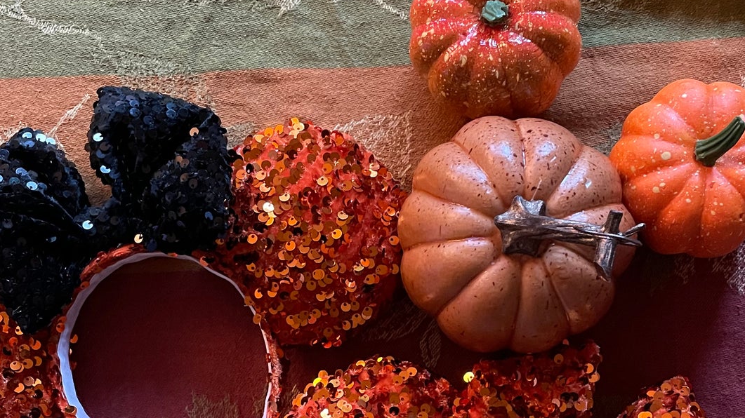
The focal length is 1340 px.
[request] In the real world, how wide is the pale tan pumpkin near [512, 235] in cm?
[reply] 10.3
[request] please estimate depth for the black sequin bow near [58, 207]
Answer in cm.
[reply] 61.9
